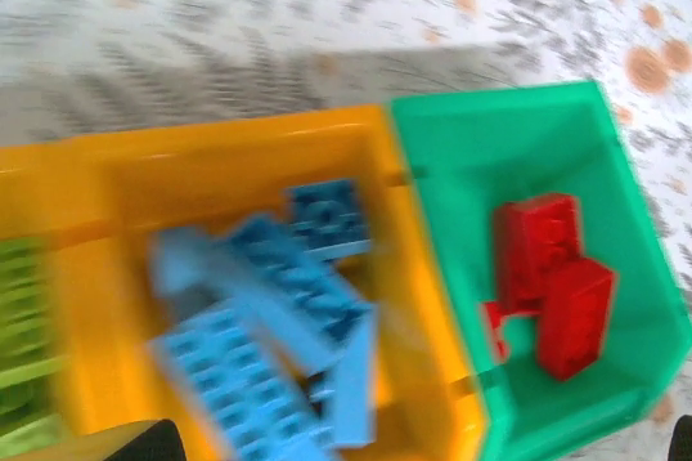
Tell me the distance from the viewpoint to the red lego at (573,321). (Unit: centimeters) Around 25.6 cm.
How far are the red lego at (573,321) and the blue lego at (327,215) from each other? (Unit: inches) roughly 5.3 in
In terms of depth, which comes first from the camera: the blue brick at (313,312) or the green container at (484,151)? The blue brick.
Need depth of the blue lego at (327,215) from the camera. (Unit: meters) Approximately 0.228 m.
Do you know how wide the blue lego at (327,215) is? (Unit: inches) About 1.3 in.
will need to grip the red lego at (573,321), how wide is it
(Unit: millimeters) Looks like 36 mm.
